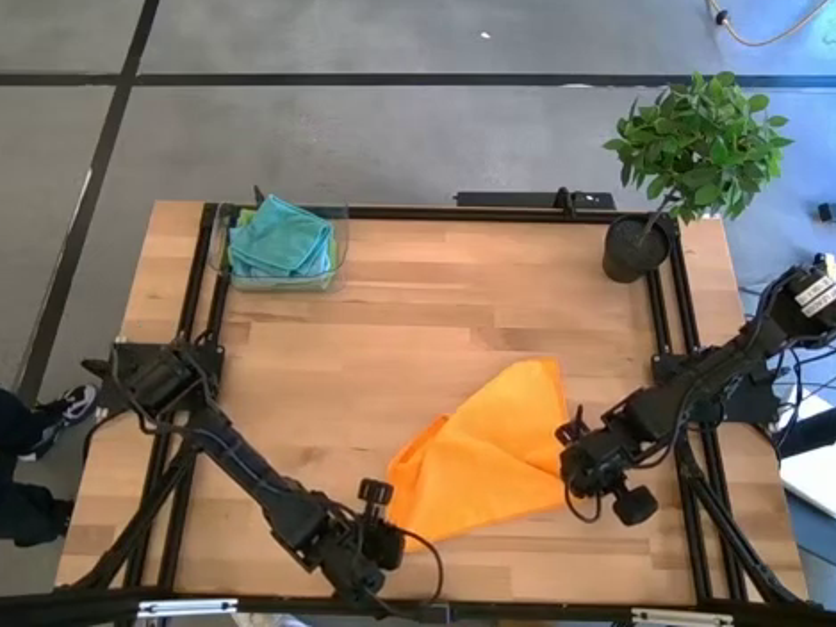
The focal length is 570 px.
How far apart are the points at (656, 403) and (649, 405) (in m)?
0.010
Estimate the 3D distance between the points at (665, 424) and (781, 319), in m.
0.199
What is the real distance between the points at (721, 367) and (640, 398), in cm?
11.2
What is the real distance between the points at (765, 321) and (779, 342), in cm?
2.9
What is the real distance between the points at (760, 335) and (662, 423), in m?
0.170
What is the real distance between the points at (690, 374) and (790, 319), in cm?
13.9
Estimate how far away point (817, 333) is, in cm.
68.8
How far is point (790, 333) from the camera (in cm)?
72.9
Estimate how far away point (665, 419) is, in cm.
75.9
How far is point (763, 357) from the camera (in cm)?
67.7
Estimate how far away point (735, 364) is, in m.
0.700
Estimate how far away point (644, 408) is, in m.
0.775
